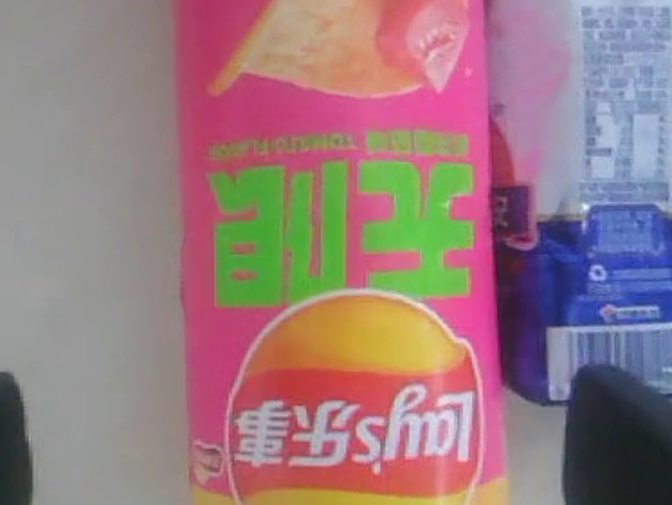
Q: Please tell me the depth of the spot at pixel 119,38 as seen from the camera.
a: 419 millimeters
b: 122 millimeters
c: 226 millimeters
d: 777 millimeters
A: c
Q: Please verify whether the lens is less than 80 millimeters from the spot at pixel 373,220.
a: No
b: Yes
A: a
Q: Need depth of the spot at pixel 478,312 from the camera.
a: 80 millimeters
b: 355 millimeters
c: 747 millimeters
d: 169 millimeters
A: d
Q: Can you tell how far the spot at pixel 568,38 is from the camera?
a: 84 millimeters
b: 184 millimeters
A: b
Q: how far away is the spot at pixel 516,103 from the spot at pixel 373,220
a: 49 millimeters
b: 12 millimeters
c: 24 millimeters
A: a
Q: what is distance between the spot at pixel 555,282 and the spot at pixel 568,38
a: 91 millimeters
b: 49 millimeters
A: b
